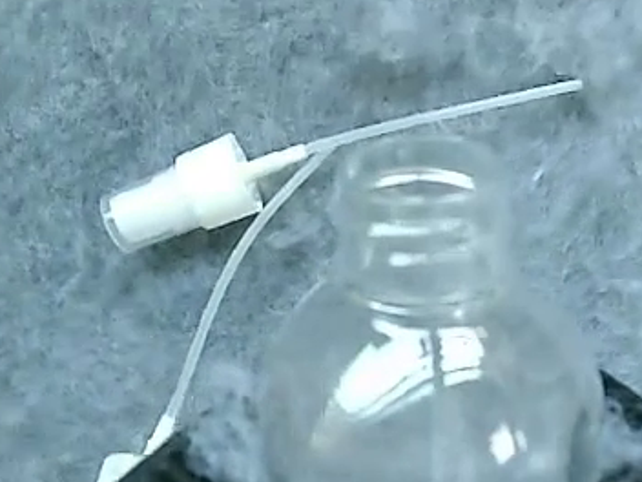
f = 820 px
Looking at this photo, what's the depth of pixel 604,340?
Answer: approx. 0.237 m
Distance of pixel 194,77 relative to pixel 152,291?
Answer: approx. 0.064 m
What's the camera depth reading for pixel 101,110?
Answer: approx. 0.245 m
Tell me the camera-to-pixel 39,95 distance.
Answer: approx. 0.246 m
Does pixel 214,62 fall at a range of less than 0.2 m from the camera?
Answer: nope
